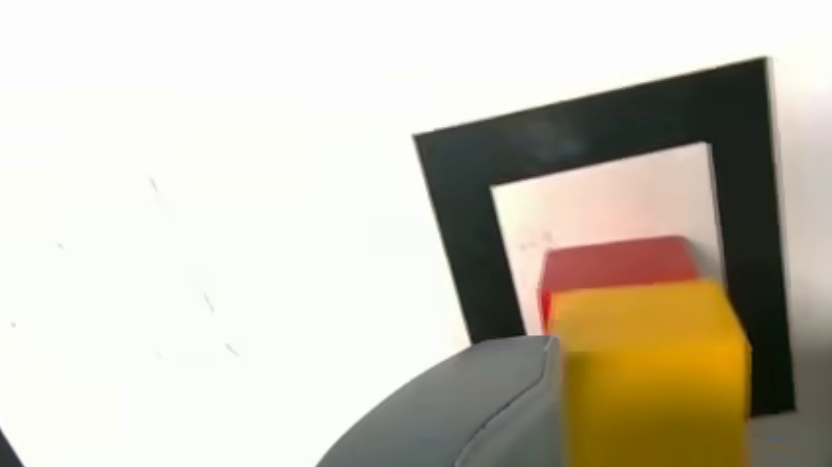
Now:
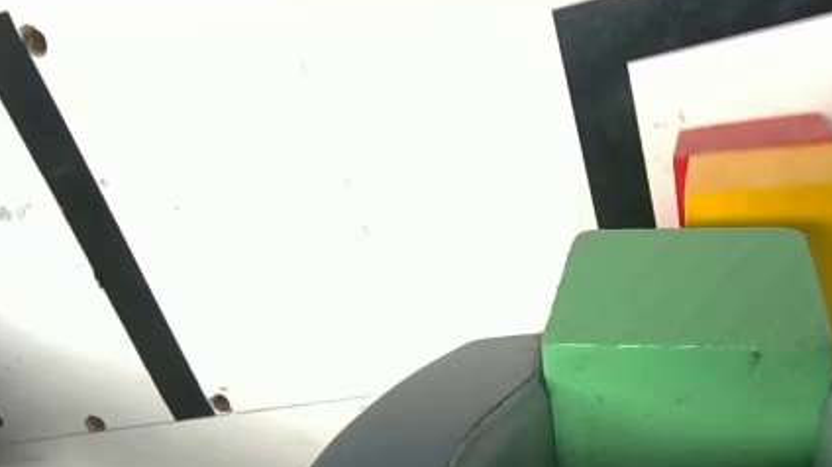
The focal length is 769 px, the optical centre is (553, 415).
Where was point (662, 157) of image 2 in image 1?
[530, 277]
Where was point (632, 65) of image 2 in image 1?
[496, 189]
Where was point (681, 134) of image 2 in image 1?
[549, 254]
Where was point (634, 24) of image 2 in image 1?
[496, 151]
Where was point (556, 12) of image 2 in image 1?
[417, 137]
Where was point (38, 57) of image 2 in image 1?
out of view
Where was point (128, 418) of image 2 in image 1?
out of view
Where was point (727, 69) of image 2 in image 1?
[589, 195]
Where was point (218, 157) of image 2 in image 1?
[60, 275]
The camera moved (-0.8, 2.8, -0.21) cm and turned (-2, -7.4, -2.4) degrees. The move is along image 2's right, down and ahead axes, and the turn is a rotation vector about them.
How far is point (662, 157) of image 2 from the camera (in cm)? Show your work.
In image 1: (530, 277)
Lens distortion: small
With the camera's turn undone = (530, 277) rotated by (2, 7.4, 2.4) degrees = (636, 250)
Shift in y = 250 - 157 = 93 px
Pixels from centre = 250 - 415 = -165 px
Depth = (focal length * move down - pixels from centre * move ahead) / shift = (769 * 2.8 - (-165) * (-0.21)) / 93 = (2153.2 - 34.65) / 93 = 2118.55 / 93 = 22.8 cm
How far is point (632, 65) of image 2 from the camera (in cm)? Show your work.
In image 1: (496, 189)
Lens distortion: small
With the camera's turn undone = (496, 189) rotated by (2, 7.4, 2.4) degrees = (606, 159)
Shift in y = 159 - 65 = 94 px
Pixels from centre = 159 - 415 = -256 px
Depth = (focal length * move down - pixels from centre * move ahead) / shift = (769 * 2.8 - (-256) * (-0.21)) / 94 = (2153.2 - 53.76) / 94 = 2099.44 / 94 = 22.3 cm
